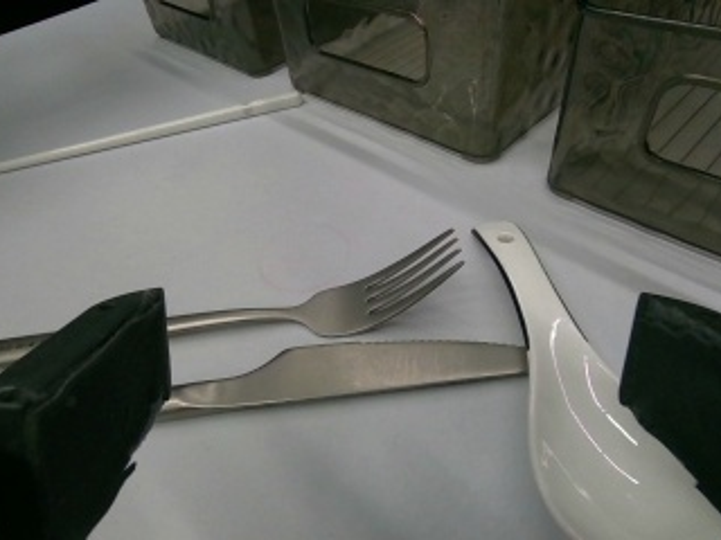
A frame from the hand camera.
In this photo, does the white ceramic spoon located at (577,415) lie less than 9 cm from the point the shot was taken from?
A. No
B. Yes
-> A. No
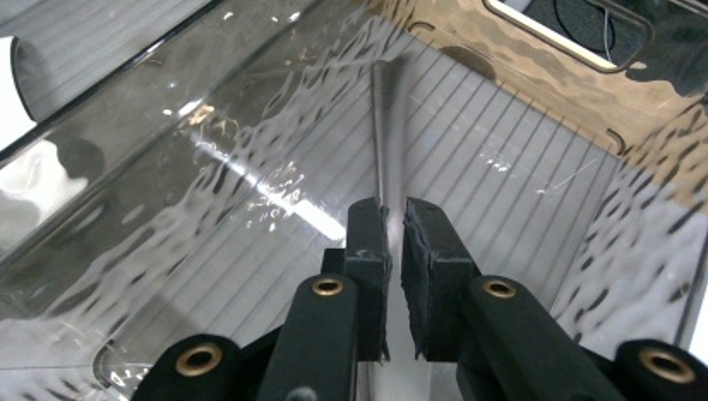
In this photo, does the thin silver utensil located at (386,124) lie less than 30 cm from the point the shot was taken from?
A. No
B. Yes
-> B. Yes
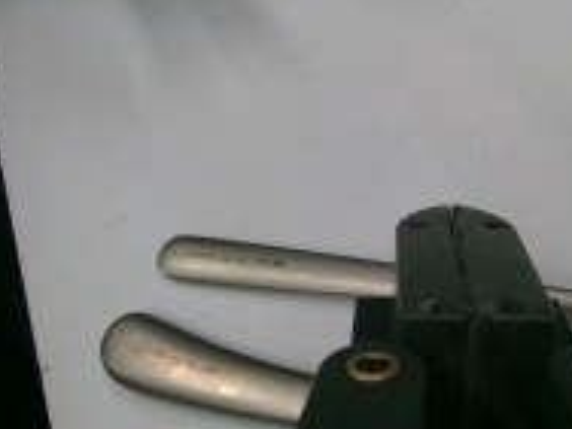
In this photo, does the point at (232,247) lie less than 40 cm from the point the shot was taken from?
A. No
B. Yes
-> B. Yes
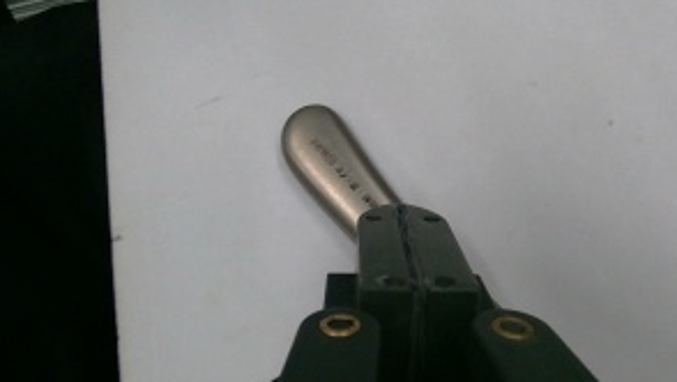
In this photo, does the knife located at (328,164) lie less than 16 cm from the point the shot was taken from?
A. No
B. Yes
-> B. Yes
